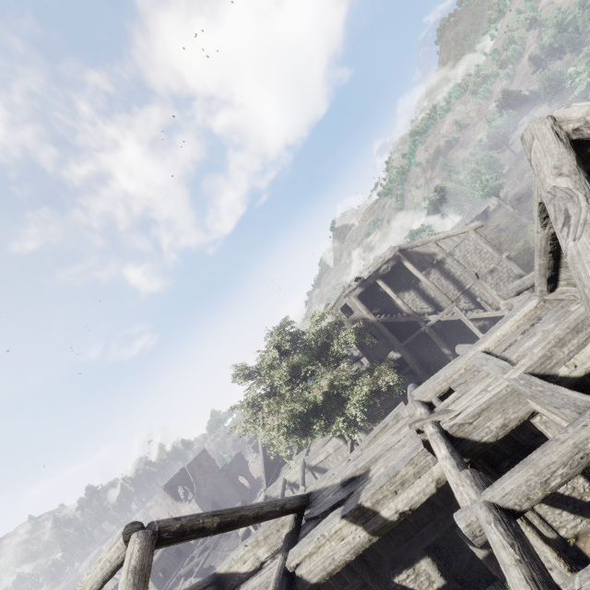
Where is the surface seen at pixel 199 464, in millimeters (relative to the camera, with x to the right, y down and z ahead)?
(-14100, 24998, 43594)

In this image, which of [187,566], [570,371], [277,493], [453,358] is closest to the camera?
[570,371]

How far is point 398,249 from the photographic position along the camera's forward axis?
2120 centimetres

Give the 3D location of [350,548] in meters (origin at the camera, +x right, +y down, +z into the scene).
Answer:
(1.23, 5.59, 6.52)

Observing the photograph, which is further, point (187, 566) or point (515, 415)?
point (187, 566)

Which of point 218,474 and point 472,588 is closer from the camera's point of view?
point 472,588

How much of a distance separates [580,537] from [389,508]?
239 inches

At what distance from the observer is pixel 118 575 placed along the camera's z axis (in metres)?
45.0

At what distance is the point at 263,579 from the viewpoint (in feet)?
23.7

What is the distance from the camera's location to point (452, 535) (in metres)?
10.9

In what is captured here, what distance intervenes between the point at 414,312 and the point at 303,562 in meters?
17.3

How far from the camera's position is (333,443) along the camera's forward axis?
2302 cm

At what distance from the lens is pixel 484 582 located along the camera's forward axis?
9.12 metres

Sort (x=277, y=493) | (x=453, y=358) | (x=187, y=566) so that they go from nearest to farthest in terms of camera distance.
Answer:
(x=453, y=358), (x=277, y=493), (x=187, y=566)

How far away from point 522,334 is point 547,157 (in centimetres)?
510

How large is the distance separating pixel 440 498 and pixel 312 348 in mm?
11268

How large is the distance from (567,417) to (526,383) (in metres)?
1.24

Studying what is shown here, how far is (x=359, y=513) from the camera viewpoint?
654 cm

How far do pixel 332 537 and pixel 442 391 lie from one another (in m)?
4.57

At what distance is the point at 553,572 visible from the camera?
577 centimetres

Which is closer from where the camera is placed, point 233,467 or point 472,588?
point 472,588

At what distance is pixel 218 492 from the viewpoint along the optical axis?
42562mm

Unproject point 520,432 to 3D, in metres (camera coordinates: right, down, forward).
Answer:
(6.30, 3.85, 8.25)
